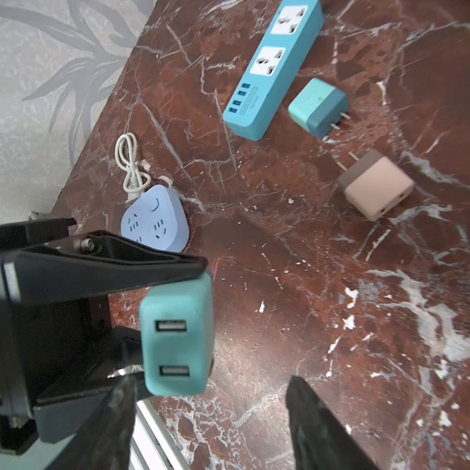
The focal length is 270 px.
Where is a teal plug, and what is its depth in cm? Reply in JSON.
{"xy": [317, 108], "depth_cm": 27.2}
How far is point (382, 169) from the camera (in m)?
0.227
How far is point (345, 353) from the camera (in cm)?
23.5
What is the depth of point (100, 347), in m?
0.158
